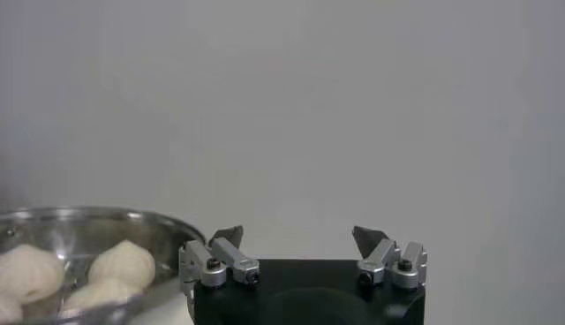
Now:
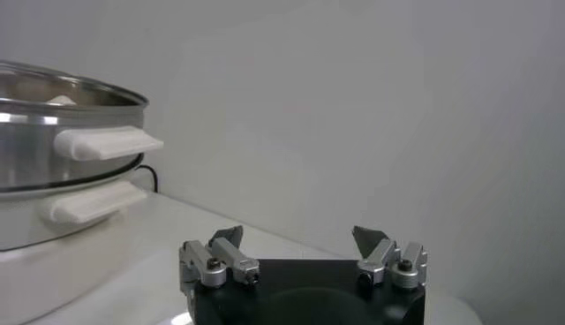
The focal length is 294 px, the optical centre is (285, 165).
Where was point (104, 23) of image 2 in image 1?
[168, 147]
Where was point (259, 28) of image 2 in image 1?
[314, 144]
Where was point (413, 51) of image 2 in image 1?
[491, 158]
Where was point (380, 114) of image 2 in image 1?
[462, 228]
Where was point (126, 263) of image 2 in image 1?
out of view
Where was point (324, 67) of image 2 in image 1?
[389, 179]
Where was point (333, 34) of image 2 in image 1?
[394, 145]
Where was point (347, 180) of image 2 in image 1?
[432, 306]
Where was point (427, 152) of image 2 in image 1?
[534, 273]
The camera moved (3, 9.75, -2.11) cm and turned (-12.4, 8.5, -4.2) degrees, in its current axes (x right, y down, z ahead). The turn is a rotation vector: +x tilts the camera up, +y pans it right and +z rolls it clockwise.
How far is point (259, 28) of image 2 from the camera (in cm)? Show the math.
In image 1: (314, 144)
Lens distortion: small
Corrected for the turn = (314, 144) rotated by (12.4, -8.5, 4.2) degrees = (274, 79)
Shift in y = 79 − 28 = 51 px
Pixels from centre = 79 − 165 = -86 px
Depth = (focal length × move down − pixels from centre × move ahead) / shift = (294 × 9.75 − (-86) × (-2.11)) / 51 = (2866.5 − 181.46) / 51 = 2685.04 / 51 = 52.6 cm
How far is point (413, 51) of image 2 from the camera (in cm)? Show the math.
In image 1: (491, 158)
Lens distortion: small
Corrected for the turn = (491, 158) rotated by (12.4, -8.5, 4.2) degrees = (438, 109)
Shift in y = 109 − 51 = 58 px
Pixels from centre = 109 − 165 = -56 px
Depth = (focal length × move down − pixels from centre × move ahead) / shift = (294 × 9.75 − (-56) × (-2.11)) / 58 = (2866.5 − 118.16) / 58 = 2748.34 / 58 = 47.4 cm
